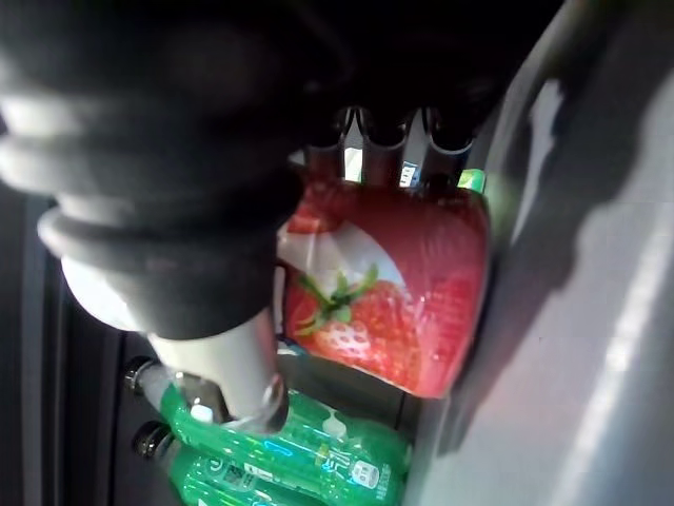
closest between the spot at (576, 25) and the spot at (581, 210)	The spot at (581, 210)
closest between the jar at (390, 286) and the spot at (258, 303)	The spot at (258, 303)
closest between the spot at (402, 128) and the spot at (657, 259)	The spot at (657, 259)
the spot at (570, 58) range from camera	0.099 m
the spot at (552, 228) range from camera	0.083 m
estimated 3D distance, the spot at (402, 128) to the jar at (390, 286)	0.058 m
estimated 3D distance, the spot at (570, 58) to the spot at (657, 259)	0.090 m
